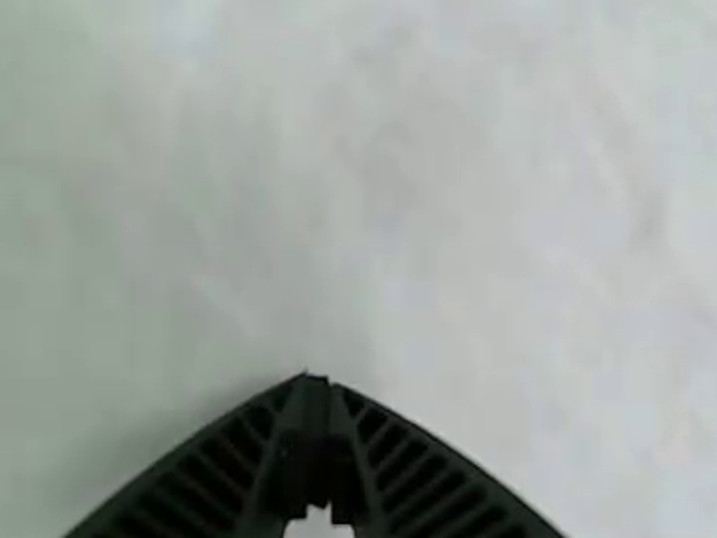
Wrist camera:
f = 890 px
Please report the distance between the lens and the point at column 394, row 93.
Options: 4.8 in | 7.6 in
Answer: 4.8 in
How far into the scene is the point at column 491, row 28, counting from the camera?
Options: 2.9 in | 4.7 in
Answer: 4.7 in
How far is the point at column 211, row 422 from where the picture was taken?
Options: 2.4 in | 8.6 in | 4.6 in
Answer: 4.6 in
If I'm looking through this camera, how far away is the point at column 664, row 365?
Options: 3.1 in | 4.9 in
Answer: 4.9 in
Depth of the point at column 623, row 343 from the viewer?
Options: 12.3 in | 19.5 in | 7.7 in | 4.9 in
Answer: 4.9 in
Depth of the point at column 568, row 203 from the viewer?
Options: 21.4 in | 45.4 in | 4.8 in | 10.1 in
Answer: 4.8 in
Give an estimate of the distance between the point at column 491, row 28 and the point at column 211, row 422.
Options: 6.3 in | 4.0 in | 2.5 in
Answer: 2.5 in
